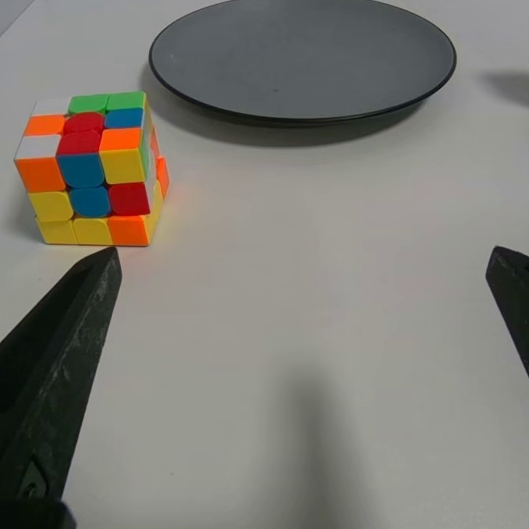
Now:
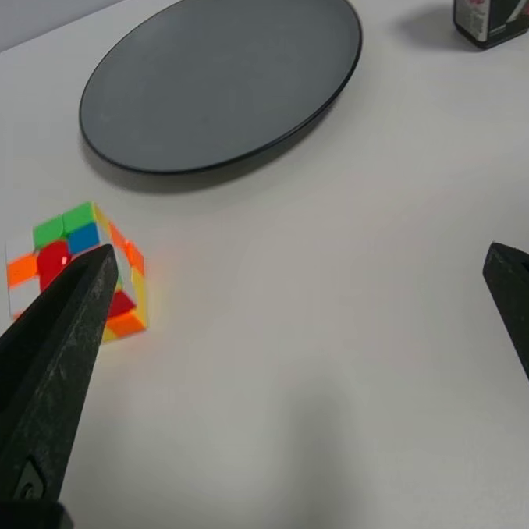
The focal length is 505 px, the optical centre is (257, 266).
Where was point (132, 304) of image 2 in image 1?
[146, 210]
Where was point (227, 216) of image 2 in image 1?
[269, 174]
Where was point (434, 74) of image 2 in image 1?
[515, 122]
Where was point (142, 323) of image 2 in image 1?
[147, 238]
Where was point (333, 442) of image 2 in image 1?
[321, 415]
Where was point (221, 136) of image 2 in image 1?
[286, 106]
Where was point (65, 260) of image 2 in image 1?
[96, 129]
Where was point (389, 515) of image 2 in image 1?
[367, 511]
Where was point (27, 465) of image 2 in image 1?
on the gripper
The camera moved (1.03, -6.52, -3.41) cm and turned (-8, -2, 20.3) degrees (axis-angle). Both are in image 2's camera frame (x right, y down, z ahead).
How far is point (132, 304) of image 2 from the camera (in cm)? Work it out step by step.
Match in image 1: (146, 210)
Lens distortion: small
With the camera's turn undone = (146, 210) rotated by (8, 2, -20.3) degrees = (137, 179)
Shift in y = 179 − 304 = -125 px
Pixels from centre = 179 − 266 = -87 px
Depth = (focal length × move down − pixels from centre × move ahead) / shift = (505 × (-6.52) − (-87) × (-3.41)) / (-125) = (-3292.6 − 296.67) / (-125) = -3589.27 / (-125) = 28.7 cm
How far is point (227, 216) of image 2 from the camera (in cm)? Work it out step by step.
Match in image 1: (269, 174)
Lens distortion: small
With the camera's turn undone = (269, 174) rotated by (8, 2, -20.3) degrees = (240, 99)
Shift in y = 99 − 216 = -117 px
Pixels from centre = 99 − 266 = -167 px
Depth = (focal length × move down − pixels from centre × move ahead) / shift = (505 × (-6.52) − (-167) × (-3.41)) / (-117) = (-3292.6 − 569.47) / (-117) = -3862.07 / (-117) = 33.0 cm
